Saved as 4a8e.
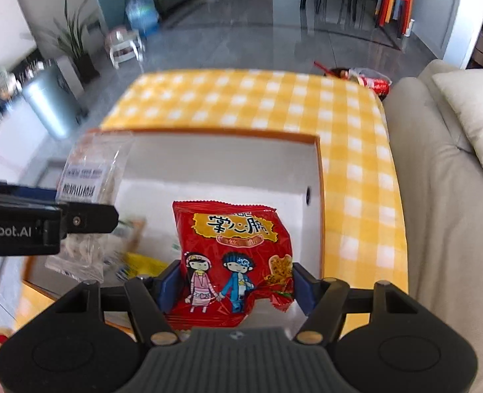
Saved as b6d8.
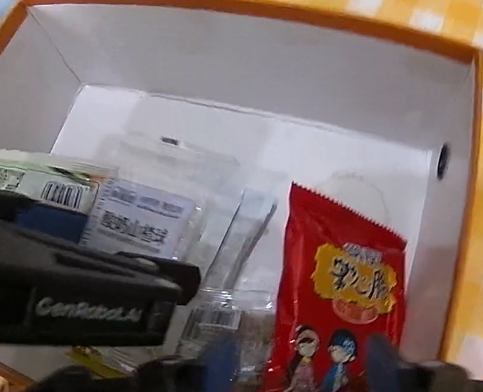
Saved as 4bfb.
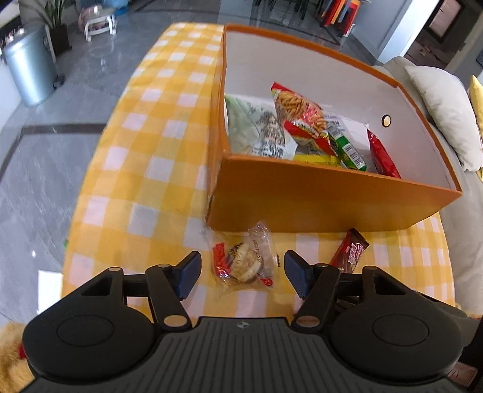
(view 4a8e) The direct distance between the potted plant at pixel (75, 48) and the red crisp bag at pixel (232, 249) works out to 1914 millimeters.
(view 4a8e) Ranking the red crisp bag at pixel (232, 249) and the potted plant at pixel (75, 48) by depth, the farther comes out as the potted plant.
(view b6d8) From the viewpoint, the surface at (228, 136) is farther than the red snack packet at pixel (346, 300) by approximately 92 millimeters.
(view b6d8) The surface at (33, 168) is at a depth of 258 millimeters.
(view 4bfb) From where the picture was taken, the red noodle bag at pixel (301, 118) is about 228 millimeters away.
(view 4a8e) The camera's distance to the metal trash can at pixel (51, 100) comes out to 931 millimeters.
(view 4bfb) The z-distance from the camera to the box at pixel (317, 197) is 158 millimeters.
